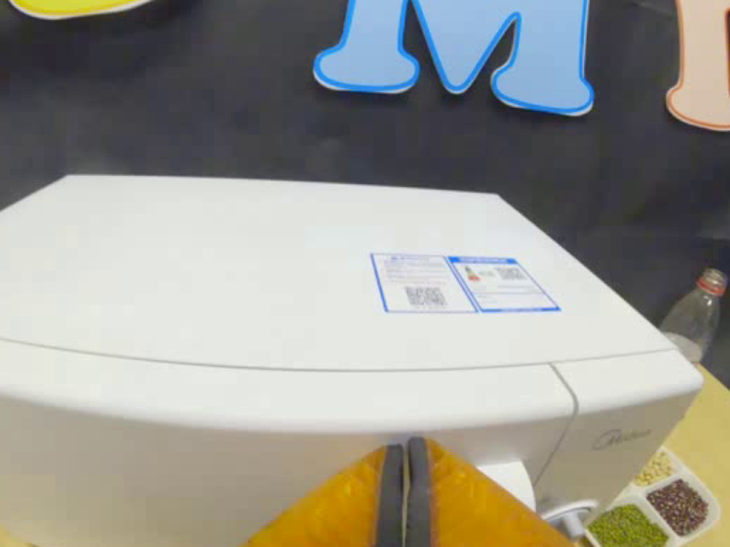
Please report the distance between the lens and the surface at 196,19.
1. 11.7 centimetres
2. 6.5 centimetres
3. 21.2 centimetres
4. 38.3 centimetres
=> 4.
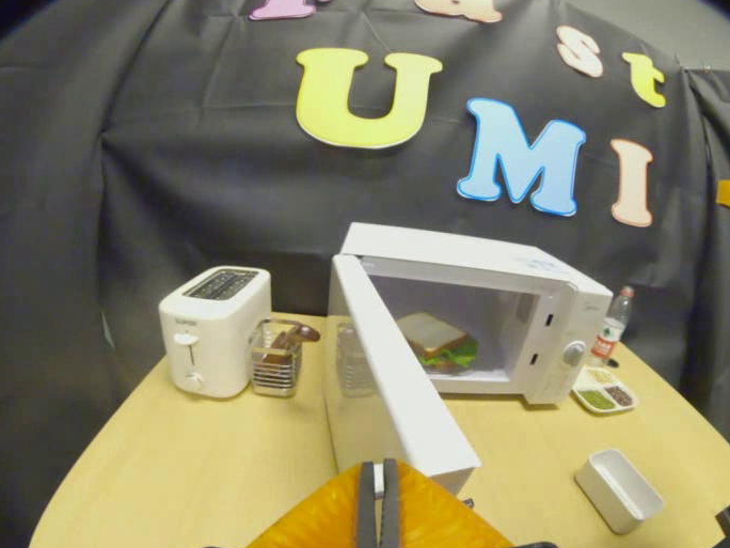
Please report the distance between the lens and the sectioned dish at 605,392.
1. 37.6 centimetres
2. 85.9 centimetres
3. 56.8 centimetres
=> 3.
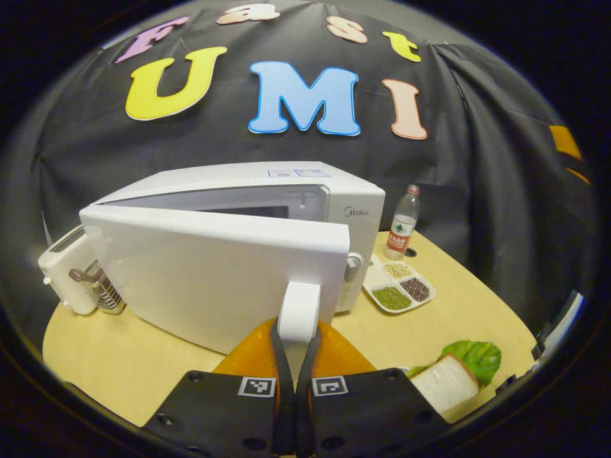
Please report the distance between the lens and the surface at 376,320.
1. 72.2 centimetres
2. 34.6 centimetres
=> 2.
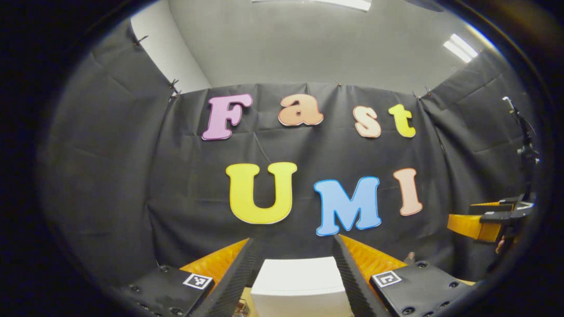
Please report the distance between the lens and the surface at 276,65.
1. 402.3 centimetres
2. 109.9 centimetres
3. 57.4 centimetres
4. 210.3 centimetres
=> 4.
